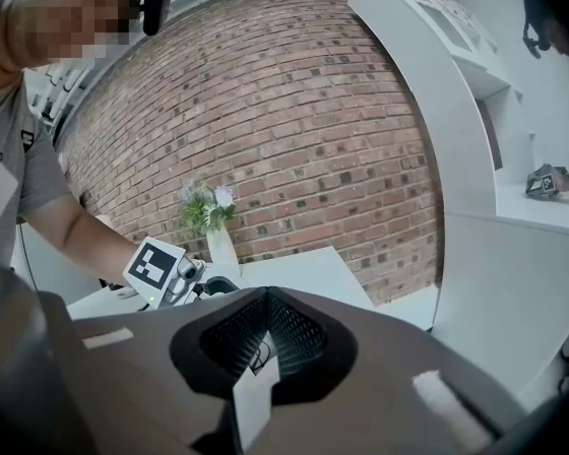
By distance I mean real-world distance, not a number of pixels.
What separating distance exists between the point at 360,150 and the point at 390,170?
0.151m

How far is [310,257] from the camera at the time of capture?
0.533 metres

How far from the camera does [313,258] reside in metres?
0.518

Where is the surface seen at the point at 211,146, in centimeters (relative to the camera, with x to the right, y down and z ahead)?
(-29.7, -33.1, 54.0)

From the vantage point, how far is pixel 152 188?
1.920 feet

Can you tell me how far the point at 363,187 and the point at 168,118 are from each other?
938 mm

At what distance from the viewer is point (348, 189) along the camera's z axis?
1.828 feet

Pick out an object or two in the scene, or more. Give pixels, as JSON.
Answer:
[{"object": "narrow white strip", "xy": [253, 403]}]

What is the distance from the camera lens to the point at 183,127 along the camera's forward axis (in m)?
0.523

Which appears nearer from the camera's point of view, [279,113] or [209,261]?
[279,113]

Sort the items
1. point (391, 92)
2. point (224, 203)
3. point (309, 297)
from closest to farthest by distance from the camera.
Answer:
point (309, 297) → point (224, 203) → point (391, 92)

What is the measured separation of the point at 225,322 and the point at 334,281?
0.337m

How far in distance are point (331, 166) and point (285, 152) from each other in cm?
18.4

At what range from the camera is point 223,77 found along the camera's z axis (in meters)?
0.470

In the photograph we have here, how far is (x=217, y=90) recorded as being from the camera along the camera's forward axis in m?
0.485

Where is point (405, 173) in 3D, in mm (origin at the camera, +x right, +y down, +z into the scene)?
(510, -214, 532)

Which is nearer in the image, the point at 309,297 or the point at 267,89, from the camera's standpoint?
the point at 309,297

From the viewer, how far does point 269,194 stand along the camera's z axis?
22.54 inches
